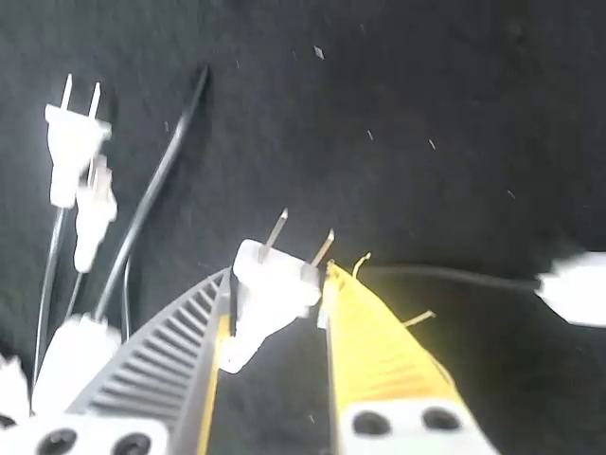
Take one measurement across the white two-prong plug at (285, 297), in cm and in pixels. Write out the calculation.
Actual size: about 2.4 cm
Opposite edges: (238, 286), (313, 304)
Size in pixels = sqrt((313 - 238)^2 + (304 - 286)^2) = 77 px
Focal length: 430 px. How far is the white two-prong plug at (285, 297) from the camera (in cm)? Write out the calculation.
Distance from the camera = focal length * actual size / size in pixels = 430 * 2.4 / 77 = 13.4 cm
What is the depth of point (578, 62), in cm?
18.1
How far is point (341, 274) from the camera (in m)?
0.130
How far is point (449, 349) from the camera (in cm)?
21.9
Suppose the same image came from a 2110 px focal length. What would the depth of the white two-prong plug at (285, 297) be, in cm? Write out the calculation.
Distance from the camera = focal length * actual size / size in pixels = 2110 * 2.4 / 77 = 65.8 cm
